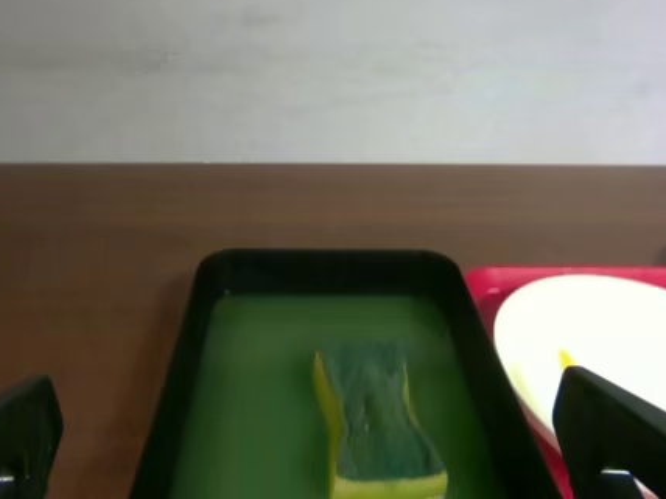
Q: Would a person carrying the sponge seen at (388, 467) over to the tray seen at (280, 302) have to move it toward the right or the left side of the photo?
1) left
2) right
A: 1) left
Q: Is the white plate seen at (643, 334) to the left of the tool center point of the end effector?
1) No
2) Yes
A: 1) No
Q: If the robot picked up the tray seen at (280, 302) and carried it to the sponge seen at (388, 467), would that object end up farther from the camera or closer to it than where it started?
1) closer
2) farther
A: 1) closer
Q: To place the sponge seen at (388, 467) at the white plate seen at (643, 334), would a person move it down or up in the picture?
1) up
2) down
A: 1) up
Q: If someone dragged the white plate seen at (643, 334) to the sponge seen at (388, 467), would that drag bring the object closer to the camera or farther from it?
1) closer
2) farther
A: 1) closer
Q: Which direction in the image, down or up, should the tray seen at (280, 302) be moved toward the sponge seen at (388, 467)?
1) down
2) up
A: 1) down
